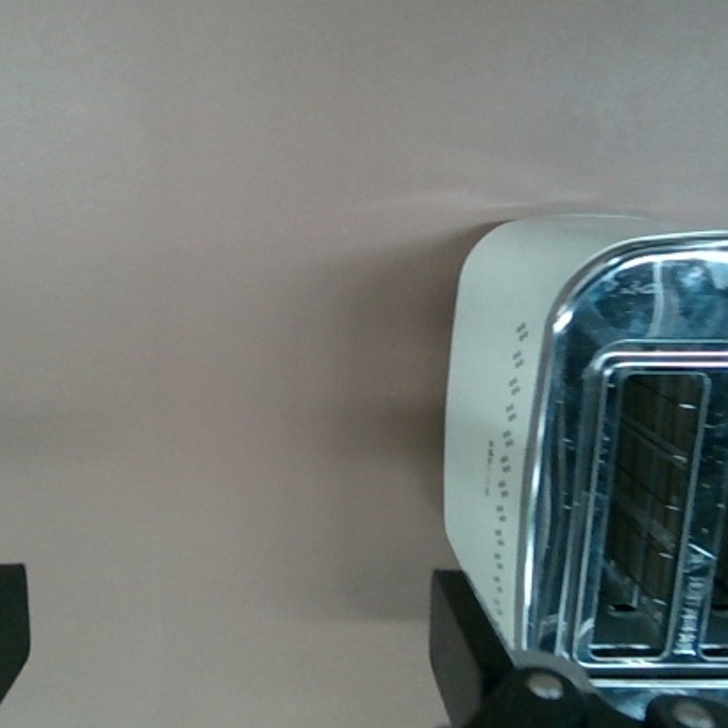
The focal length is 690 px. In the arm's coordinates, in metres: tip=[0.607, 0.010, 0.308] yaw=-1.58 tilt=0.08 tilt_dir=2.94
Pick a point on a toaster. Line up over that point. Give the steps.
Toaster: pixel (649, 490)
Where the gripper would land: (266, 334)
Offset right in the image: about 0.189 m
Offset up in the image: about -0.050 m
Image right, in the arm's axes = (cos(yaw), sin(yaw)) = (cos(-1.58), sin(-1.58)) = (-0.009, -1.000)
Image up, in the arm's axes = (-sin(yaw), cos(yaw)) = (1.000, -0.009)
Move = offset right * image right + offset up * image up = 0.189 * (-0.009, -1.000) + (-0.050) * (1.000, -0.009) = (-0.052, -0.189) m
Target = tip + move = (0.607, 0.010) + (-0.052, -0.189) = (0.555, -0.179) m
Distance to move = sqrt((-0.052)^2 + (-0.189)^2) = 0.196 m
Already lined up (within 0.02 m)? 0.196 >= 0.02, so no
